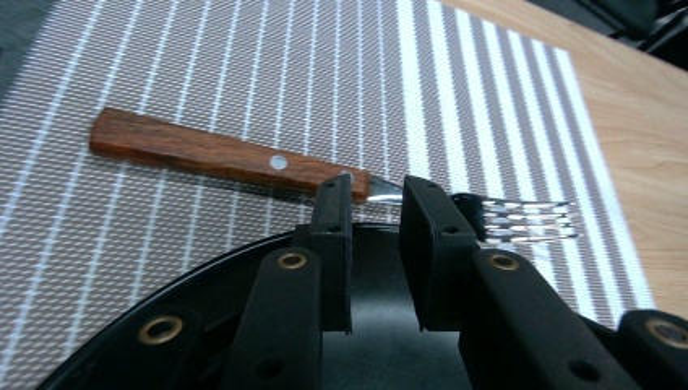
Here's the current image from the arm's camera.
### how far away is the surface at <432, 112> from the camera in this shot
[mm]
Around 188 millimeters.

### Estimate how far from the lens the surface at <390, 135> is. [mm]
It's about 171 millimeters away.

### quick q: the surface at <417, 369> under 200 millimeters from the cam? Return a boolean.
True

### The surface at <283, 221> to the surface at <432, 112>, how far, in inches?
4.1 inches

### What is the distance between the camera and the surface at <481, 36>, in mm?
It's 234 millimeters away.

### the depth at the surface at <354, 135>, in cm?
Close to 16.3 centimeters.

